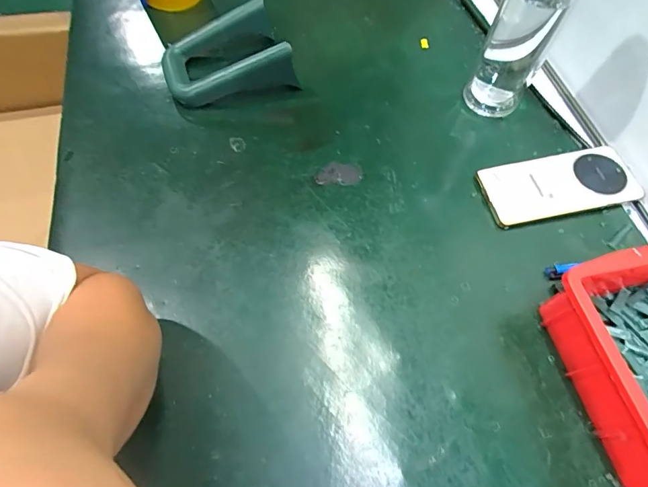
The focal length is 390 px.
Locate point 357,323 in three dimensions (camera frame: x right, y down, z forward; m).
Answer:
(0.032, 0.076, 0.373)

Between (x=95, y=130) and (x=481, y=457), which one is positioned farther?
(x=95, y=130)

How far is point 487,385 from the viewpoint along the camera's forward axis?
0.353 m

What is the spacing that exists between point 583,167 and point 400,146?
0.666 feet

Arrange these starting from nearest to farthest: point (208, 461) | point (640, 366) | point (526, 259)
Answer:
point (208, 461) < point (640, 366) < point (526, 259)

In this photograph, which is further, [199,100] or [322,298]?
[199,100]

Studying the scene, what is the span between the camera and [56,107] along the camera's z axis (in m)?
0.625

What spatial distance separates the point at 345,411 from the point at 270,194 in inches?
9.23

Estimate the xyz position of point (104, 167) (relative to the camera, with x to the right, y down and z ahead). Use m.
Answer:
(-0.250, -0.086, 0.442)

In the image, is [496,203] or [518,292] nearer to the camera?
[518,292]

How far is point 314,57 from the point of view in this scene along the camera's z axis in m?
0.553

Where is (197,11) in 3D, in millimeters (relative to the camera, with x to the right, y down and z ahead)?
(-188, -346, 580)

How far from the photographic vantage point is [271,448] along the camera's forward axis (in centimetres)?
32.2

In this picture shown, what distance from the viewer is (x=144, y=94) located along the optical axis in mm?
492

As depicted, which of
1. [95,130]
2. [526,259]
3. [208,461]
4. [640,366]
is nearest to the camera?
[208,461]

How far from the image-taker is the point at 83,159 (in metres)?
0.446

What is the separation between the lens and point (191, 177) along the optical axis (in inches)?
17.42

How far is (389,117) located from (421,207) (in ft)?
0.459

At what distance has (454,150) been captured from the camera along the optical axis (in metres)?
0.479

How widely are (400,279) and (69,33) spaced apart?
602mm

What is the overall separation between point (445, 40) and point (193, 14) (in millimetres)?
374

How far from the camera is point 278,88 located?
508 mm

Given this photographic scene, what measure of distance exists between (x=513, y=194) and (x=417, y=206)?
105mm
